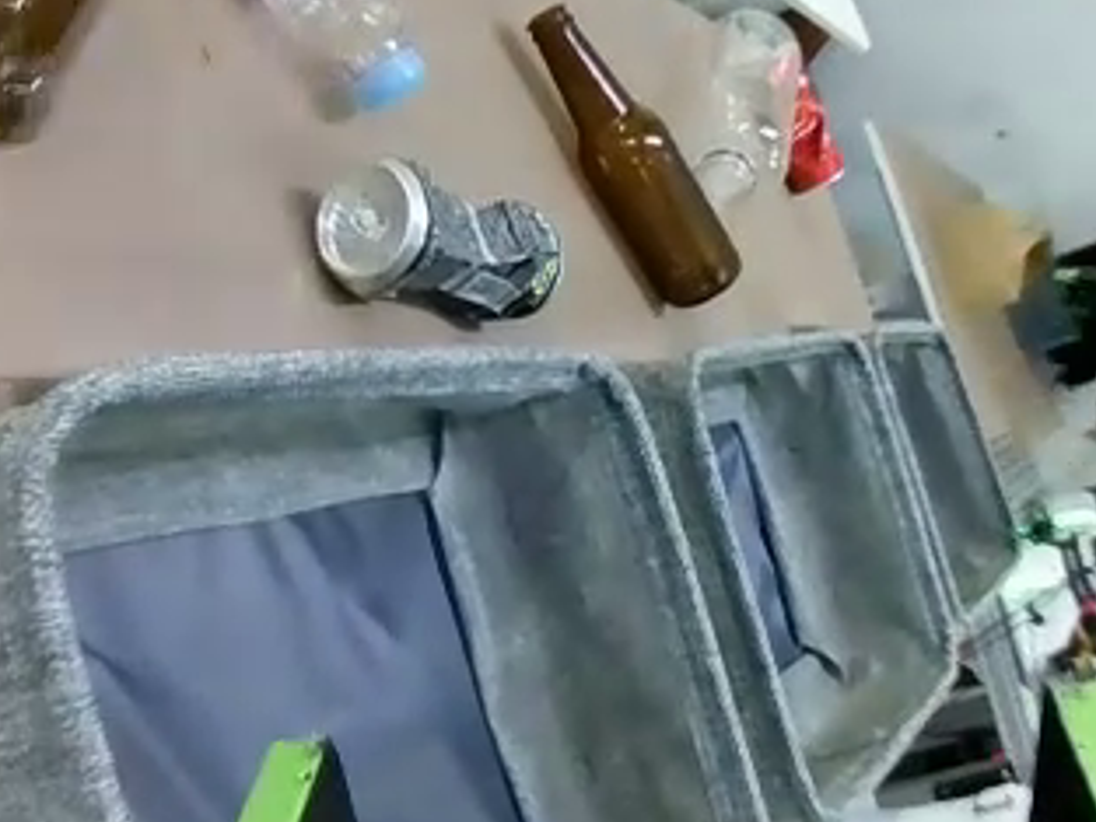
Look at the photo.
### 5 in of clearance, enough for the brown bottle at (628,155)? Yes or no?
yes

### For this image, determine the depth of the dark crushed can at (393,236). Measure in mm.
466 mm

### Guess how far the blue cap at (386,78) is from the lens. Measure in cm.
50.5 cm

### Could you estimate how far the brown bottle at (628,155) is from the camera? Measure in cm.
69.1 cm

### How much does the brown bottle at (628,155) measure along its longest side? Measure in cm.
19.1 cm

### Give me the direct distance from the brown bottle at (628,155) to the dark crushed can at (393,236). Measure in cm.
26.0 cm

